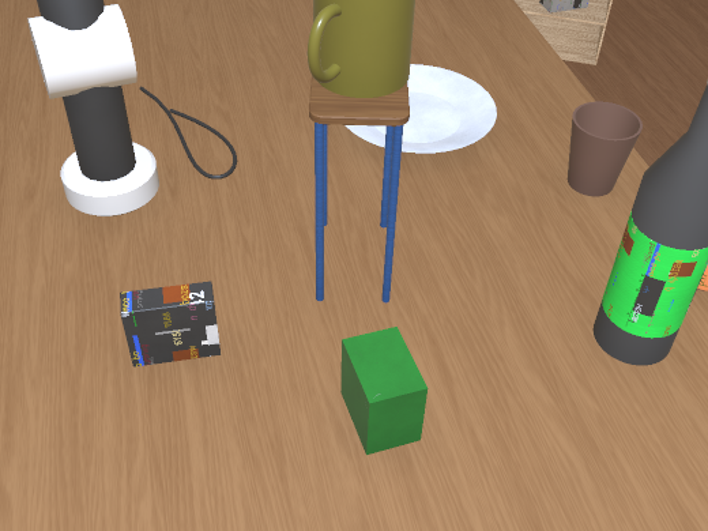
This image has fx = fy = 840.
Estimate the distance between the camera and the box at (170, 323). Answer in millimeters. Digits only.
752
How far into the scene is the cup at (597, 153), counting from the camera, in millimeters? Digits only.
935
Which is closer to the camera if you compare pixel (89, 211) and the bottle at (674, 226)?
bottle at (674, 226)
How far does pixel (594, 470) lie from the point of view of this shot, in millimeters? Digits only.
713
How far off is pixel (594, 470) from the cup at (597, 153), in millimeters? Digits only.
380
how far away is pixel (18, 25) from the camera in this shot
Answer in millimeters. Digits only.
1245
